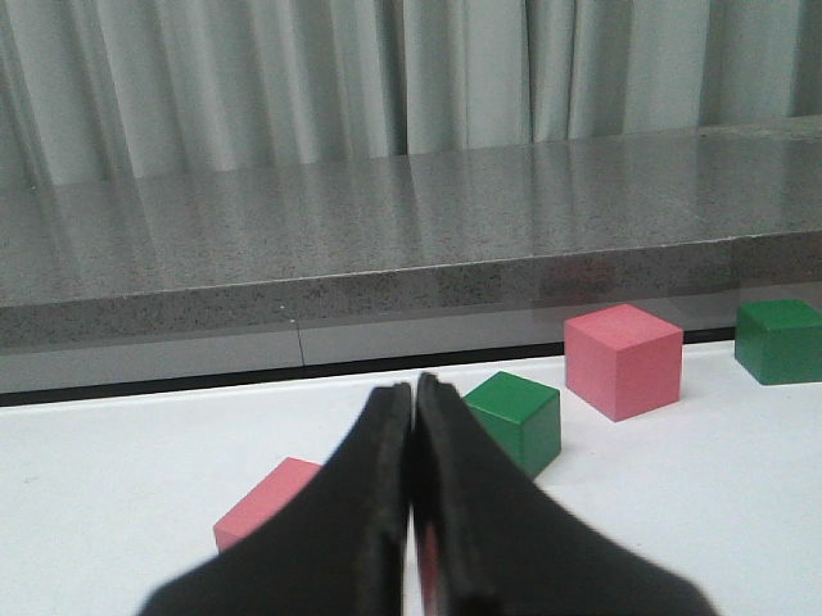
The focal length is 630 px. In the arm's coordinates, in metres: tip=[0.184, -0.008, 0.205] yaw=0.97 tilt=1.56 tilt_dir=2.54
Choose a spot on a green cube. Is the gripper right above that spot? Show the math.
Green cube: pixel (518, 410)
Going straight down, the gripper lands: below the picture
Offset right in the picture: about 0.067 m
Offset up in the picture: about 0.245 m
Picture right, in the arm's axes = (cos(yaw), sin(yaw)) = (cos(0.97), sin(0.97)) = (0.565, 0.825)
Picture up, in the arm's axes = (-sin(yaw), cos(yaw)) = (-0.825, 0.565)
Move = offset right * picture right + offset up * picture up = 0.067 * (0.565, 0.825) + 0.245 * (-0.825, 0.565) = (-0.164, 0.194) m
New position = tip + move = (0.184, -0.008) + (-0.164, 0.194) = (0.020, 0.186) m
Distance to move = sqrt((-0.164)^2 + 0.194^2) = 0.254 m
Lined up (within 0.02 m)? 0.254 >= 0.02, so no
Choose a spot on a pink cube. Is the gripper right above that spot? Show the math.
Pink cube: pixel (623, 352)
Going straight down, the gripper lands: below the picture
Offset right in the picture: about 0.150 m
Offset up in the picture: about 0.298 m
Picture right, in the arm's axes = (cos(yaw), sin(yaw)) = (cos(0.97), sin(0.97)) = (0.565, 0.825)
Picture up, in the arm's axes = (-sin(yaw), cos(yaw)) = (-0.825, 0.565)
Move = offset right * picture right + offset up * picture up = 0.150 * (0.565, 0.825) + 0.298 * (-0.825, 0.565) = (-0.161, 0.292) m
New position = tip + move = (0.184, -0.008) + (-0.161, 0.292) = (0.023, 0.284) m
Distance to move = sqrt((-0.161)^2 + 0.292^2) = 0.333 m
Lined up (within 0.02 m)? 0.333 >= 0.02, so no
